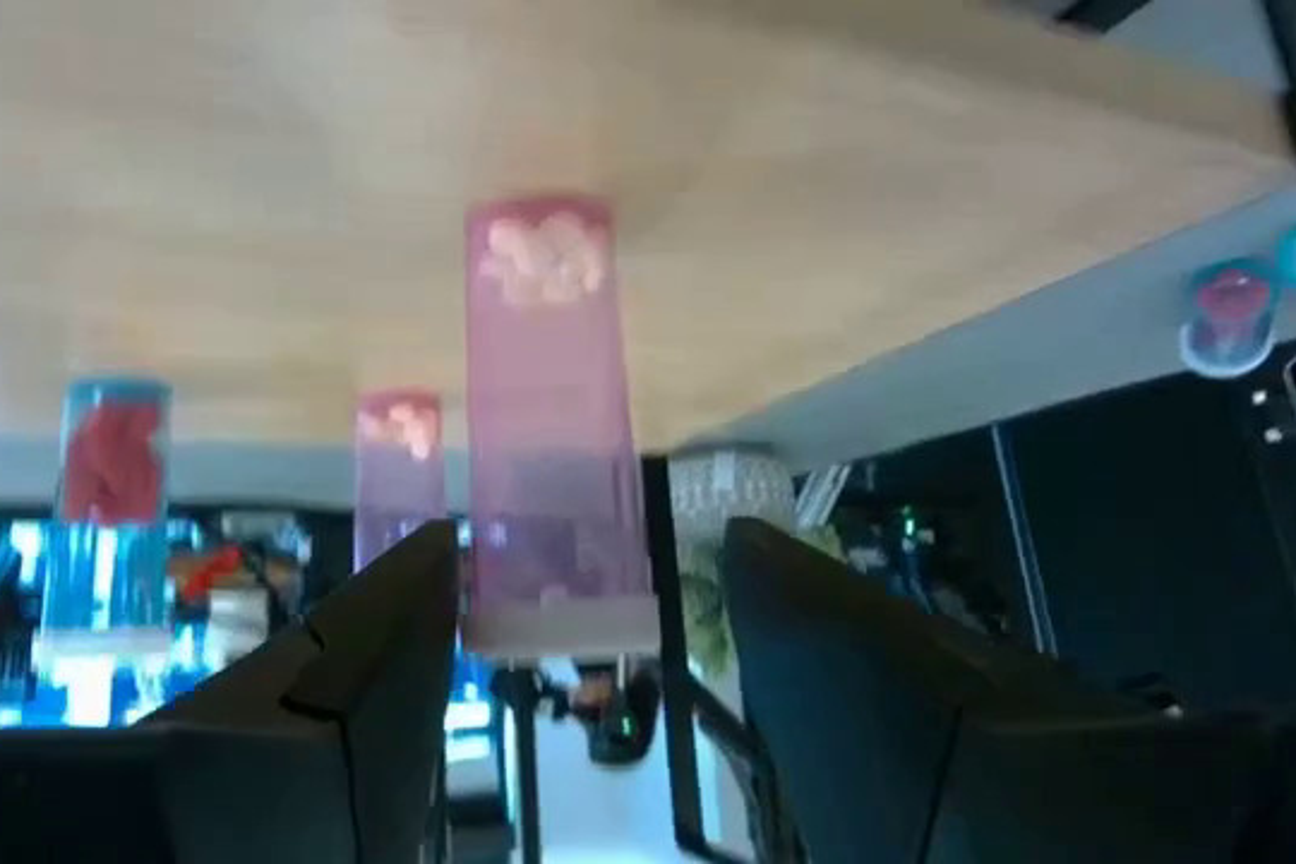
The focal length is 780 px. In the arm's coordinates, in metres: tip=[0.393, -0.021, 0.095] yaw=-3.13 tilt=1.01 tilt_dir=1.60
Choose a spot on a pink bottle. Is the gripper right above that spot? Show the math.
Pink bottle: pixel (553, 411)
Going straight down, the gripper lands at: (611, 564)
Error right in the picture: about -0.008 m
Error up in the picture: about 0.005 m
Picture right, in the arm's axes = (cos(yaw), sin(yaw)) = (cos(-3.13), sin(-3.13)) = (-1.000, -0.012)
Picture up, in the arm's axes = (-sin(yaw), cos(yaw)) = (0.012, -1.000)
Move = error right * picture right + error up * picture up = -0.008 * (-1.000, -0.012) + 0.005 * (0.012, -1.000) = (0.008, -0.005) m
Target = tip + move = (0.393, -0.021) + (0.008, -0.005) = (0.401, -0.026) m
Length of the move = sqrt(0.008^2 + (-0.005)^2) = 0.009 m
Lined up (within 0.02 m)? 0.009 < 0.02, so yes
